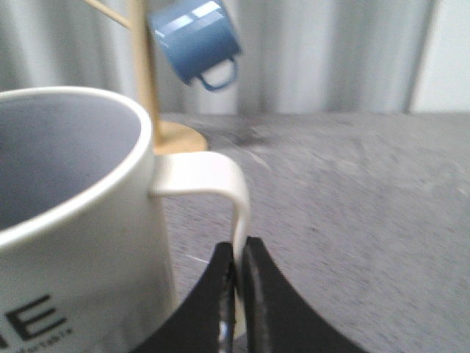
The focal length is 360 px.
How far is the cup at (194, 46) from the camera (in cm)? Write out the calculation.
Real size: about 6.4 cm
Opposite edges: (168, 59), (234, 29)
Apparent size = sqrt((234 - 168)^2 + (59 - 29)^2) = 72 px
Distance = focal length * real size / apparent size = 360 * 6.4 / 72 = 32.0 cm
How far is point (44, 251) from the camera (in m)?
0.07
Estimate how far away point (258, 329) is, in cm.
7.1
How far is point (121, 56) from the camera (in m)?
0.49
